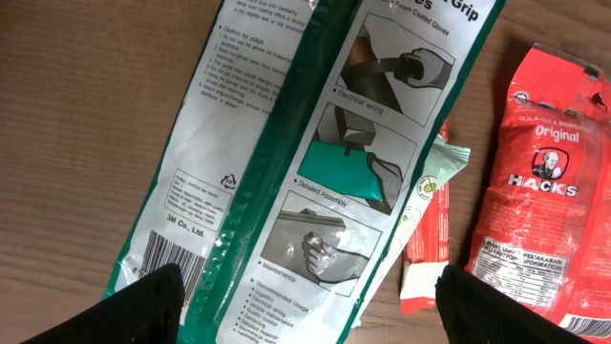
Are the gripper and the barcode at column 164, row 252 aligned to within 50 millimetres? Nope
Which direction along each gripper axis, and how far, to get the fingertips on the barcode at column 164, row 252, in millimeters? 74 millimetres to the left, 37 millimetres down, 56 millimetres forward
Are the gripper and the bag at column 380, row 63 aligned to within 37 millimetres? Nope
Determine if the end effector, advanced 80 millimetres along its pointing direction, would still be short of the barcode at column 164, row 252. Nope
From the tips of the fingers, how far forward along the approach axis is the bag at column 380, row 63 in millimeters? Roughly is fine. 83 millimetres
